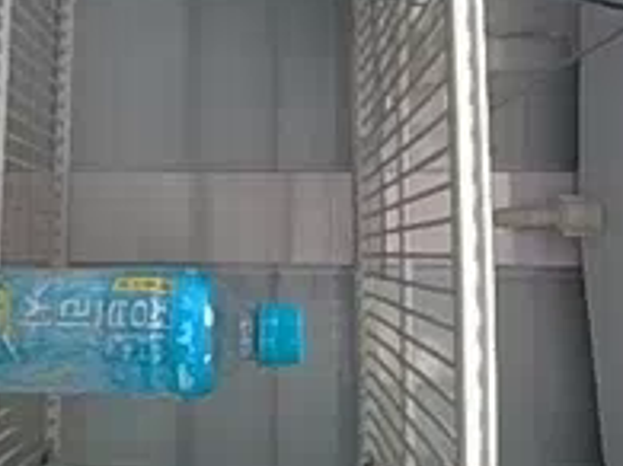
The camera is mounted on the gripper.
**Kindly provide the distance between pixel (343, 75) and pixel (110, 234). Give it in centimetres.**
27 centimetres or so.

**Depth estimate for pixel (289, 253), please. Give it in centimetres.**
64 centimetres or so.

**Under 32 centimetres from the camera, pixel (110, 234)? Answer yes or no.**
No.

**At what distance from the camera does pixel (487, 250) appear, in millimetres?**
312 millimetres or so.

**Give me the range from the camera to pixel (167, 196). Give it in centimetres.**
About 64 centimetres.

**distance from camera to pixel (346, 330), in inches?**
Looks like 26 inches.

